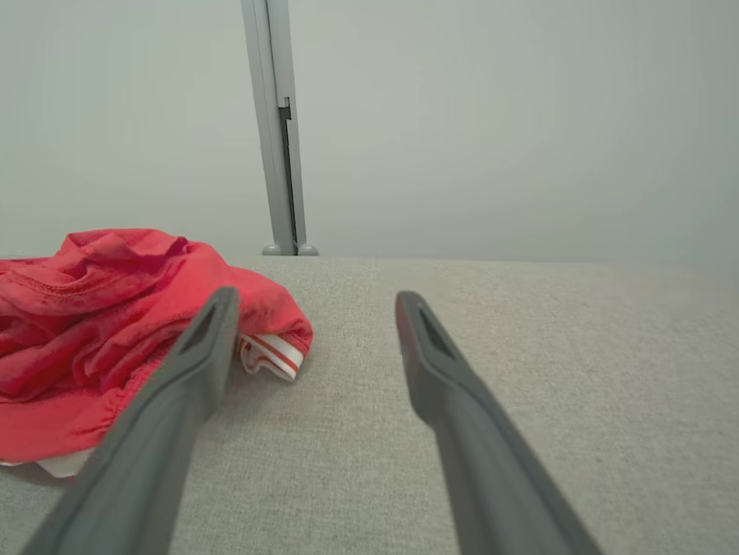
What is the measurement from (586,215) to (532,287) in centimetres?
36.7

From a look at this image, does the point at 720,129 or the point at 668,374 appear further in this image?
the point at 720,129

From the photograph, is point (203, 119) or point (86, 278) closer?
point (86, 278)

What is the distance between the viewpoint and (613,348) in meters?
0.311

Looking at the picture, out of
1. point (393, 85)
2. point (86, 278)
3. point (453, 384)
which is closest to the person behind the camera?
point (453, 384)

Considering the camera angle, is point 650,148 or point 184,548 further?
point 650,148

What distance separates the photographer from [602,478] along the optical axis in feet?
0.721

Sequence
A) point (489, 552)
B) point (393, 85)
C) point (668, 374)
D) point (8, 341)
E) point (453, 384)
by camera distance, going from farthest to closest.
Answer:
point (393, 85), point (668, 374), point (8, 341), point (453, 384), point (489, 552)

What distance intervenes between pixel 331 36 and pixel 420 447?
1.843 feet

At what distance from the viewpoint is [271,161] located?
66.7 centimetres

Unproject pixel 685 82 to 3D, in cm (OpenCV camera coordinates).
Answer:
(42.7, -26.5, 57.6)

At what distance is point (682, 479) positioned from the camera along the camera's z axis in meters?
0.221

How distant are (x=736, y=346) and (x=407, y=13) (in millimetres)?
522

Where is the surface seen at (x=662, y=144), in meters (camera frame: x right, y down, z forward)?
(0.422, -0.192, 0.619)

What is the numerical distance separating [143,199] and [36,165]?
0.715 ft

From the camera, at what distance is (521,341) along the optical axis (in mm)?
314

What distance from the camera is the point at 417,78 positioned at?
1.935 ft

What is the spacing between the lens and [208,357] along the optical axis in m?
0.078

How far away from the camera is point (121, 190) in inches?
27.40

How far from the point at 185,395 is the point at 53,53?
2.628 feet

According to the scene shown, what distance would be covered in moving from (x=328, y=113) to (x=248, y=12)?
0.590 ft

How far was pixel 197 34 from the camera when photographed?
0.568 meters

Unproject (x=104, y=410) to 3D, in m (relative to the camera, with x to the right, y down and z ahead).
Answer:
(-0.131, 0.066, 0.181)
